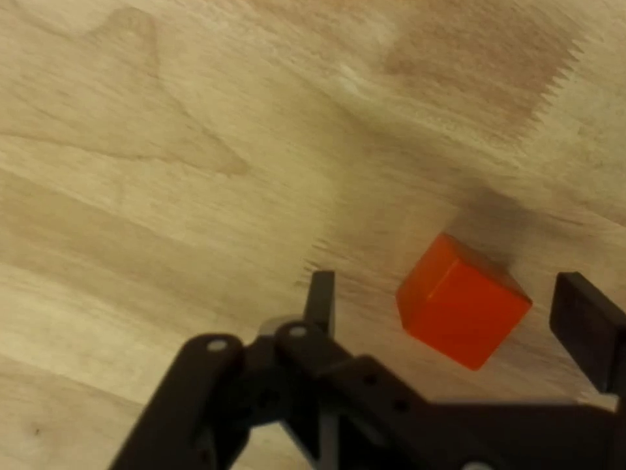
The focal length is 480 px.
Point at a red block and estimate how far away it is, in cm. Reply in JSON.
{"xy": [465, 310], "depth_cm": 15.6}
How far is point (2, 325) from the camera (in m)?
0.192
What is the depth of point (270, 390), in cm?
11.4
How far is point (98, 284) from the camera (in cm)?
18.7
